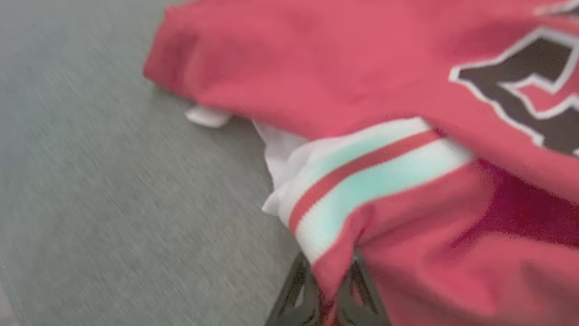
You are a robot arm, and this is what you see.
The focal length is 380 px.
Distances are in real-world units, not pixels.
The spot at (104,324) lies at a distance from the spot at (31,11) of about 24.2 centimeters.
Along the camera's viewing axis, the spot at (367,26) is 19.1 centimeters out.
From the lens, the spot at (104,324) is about 16.0 centimeters away.
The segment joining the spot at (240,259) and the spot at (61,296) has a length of 9.4 centimeters.
